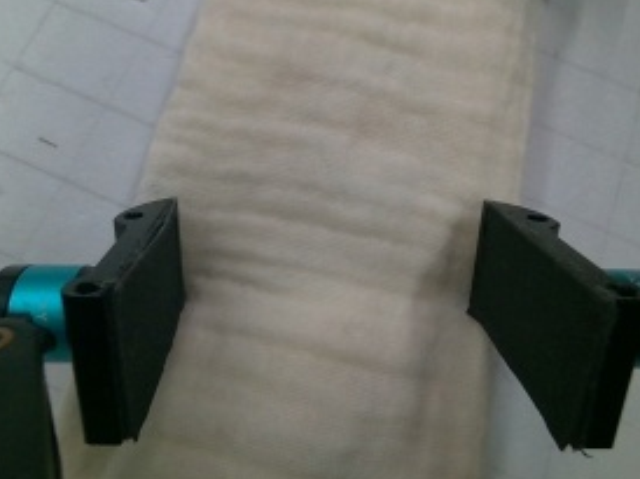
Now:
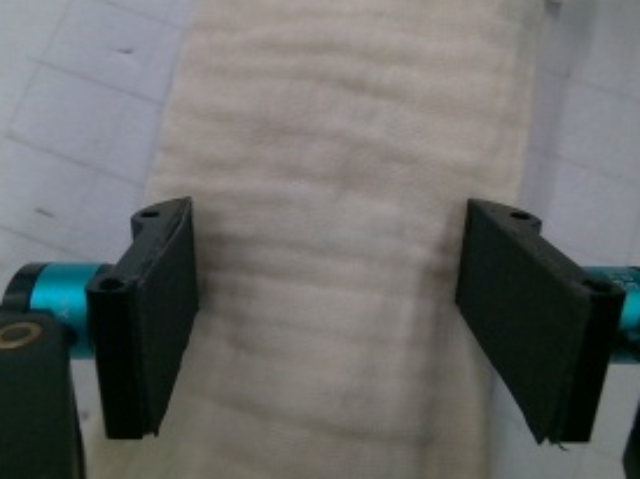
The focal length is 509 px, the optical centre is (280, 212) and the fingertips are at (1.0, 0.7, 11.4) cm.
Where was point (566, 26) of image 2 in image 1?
[556, 11]
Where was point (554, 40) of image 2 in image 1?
[546, 23]
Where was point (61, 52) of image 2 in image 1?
out of view
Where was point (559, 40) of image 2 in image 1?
[550, 23]
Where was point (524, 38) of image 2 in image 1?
[529, 6]
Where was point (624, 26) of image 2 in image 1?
[607, 13]
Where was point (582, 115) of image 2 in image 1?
[568, 92]
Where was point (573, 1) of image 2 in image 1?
out of view
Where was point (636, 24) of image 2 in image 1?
[618, 12]
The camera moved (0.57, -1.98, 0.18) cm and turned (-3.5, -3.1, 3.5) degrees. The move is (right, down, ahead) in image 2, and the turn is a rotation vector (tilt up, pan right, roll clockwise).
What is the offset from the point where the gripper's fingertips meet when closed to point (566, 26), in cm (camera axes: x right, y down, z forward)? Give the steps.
Same point in image 1: (556, 11)
Lens distortion: small
With the camera's turn undone = (556, 11) rotated by (3.5, 3.1, -3.5) degrees = (587, -52)
Shift in y = -52 - 26 = -78 px
Pixels from centre = -52 - 212 = -264 px
Depth = (focal length * move down - pixels from centre * move ahead) / shift = (509 * (-1.98) - (-264) * 0.18) / (-78) = (-1007.82 - (-47.52)) / (-78) = -960.3 / (-78) = 12.3 cm
Right of the camera = (x - centre x) * depth / focal length = (566 - 280) * 12.3 / 509 = 6.9 cm
Down from the camera = (y - centre y) * depth / focal length = (26 - 212) * 12.3 / 509 = -4.5 cm
Offset = (right, down, depth) - fingertips = (6.9, -4.5, 12.3) - (1.0, 0.7, 11.4) = (5.9, -5.2, 0.9) cm
Between the fingers? no
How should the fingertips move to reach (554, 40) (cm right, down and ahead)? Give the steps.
Same point in image 1: (546, 23)
Lens distortion: small
With the camera's turn undone = (546, 23) rotated by (3.5, 3.1, -3.5) degrees = (576, -38)
Shift in y = -38 - 40 = -78 px
Pixels from centre = -38 - 212 = -250 px
Depth = (focal length * move down - pixels from centre * move ahead) / shift = (509 * (-1.98) - (-250) * 0.18) / (-78) = (-1007.82 - (-45)) / (-78) = -962.82 / (-78) = 12.3 cm
Right of the camera = (x - centre x) * depth / focal length = (554 - 280) * 12.3 / 509 = 6.6 cm
Down from the camera = (y - centre y) * depth / focal length = (40 - 212) * 12.3 / 509 = -4.2 cm
Offset = (right, down, depth) - fingertips = (6.6, -4.2, 12.3) - (1.0, 0.7, 11.4) = (5.6, -4.9, 0.9) cm
Between the fingers? no
